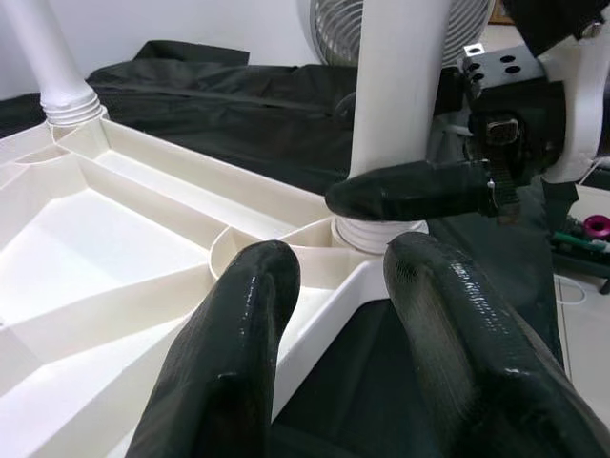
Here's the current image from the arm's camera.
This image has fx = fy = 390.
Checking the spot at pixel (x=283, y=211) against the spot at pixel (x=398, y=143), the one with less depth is the spot at pixel (x=398, y=143).
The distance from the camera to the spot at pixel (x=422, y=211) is 178 millimeters.
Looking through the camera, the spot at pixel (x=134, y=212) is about 294 millimeters away.
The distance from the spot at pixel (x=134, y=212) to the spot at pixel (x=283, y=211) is 118 millimeters.
